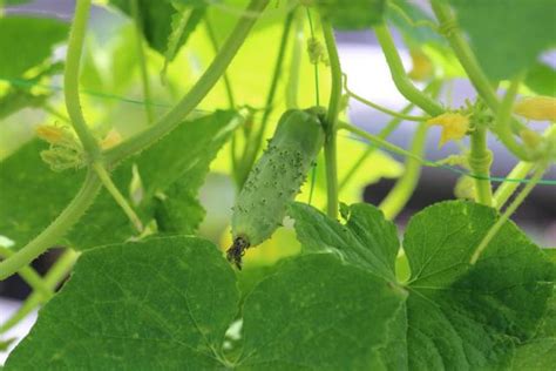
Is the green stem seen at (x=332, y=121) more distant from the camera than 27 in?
Yes.
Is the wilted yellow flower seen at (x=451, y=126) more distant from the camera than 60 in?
No.
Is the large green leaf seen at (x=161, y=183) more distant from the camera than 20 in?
Yes.
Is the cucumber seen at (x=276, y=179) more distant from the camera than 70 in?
No.
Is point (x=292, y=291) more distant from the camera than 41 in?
No.
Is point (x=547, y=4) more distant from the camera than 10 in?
Yes.
